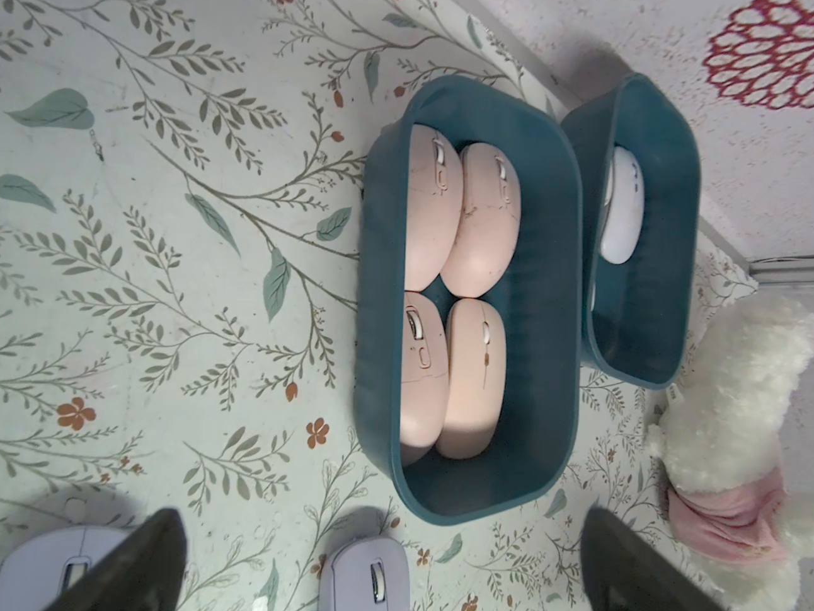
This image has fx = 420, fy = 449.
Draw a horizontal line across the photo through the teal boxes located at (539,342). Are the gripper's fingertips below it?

Yes.

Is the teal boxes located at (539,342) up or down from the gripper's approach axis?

It's down.

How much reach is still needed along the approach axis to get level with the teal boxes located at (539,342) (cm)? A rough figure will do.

Looks like 21 centimetres.

